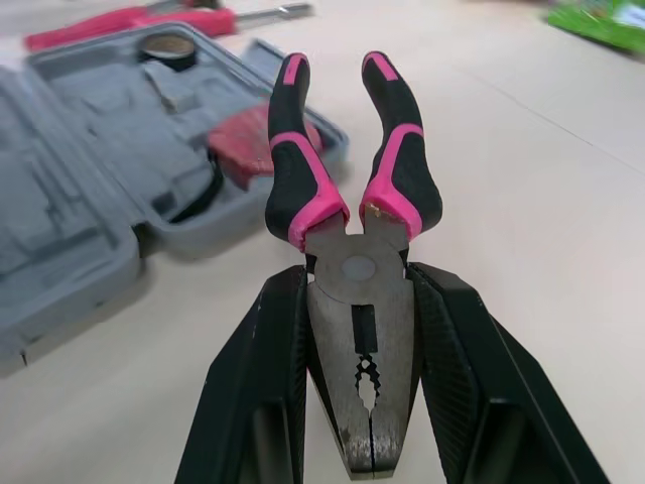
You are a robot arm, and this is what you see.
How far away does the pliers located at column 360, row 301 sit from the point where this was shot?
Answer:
The range from the camera to the pliers located at column 360, row 301 is 9 centimeters.
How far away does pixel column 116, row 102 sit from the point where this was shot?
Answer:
The range from the camera to pixel column 116, row 102 is 27 centimeters.
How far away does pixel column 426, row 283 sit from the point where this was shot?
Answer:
The range from the camera to pixel column 426, row 283 is 8 centimeters.
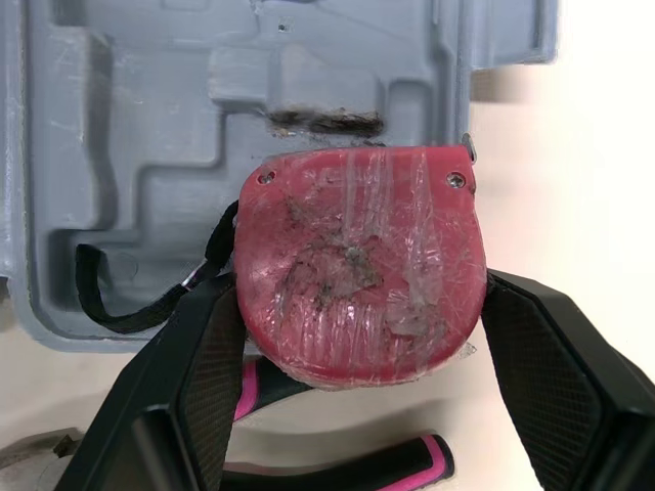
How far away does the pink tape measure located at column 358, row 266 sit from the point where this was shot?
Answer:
The range from the camera to the pink tape measure located at column 358, row 266 is 9 centimeters.
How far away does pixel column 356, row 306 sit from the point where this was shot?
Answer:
The range from the camera to pixel column 356, row 306 is 8 centimeters.
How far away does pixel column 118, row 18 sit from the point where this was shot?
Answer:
The range from the camera to pixel column 118, row 18 is 11 centimeters.
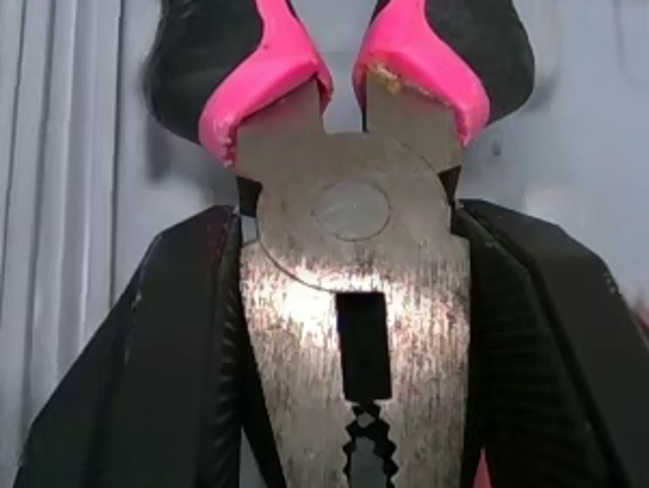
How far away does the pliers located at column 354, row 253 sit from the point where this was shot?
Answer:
The range from the camera to the pliers located at column 354, row 253 is 9 centimeters.
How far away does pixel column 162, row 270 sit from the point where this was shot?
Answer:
The range from the camera to pixel column 162, row 270 is 7 centimeters.
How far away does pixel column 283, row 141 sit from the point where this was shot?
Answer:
The range from the camera to pixel column 283, row 141 is 10 centimeters.
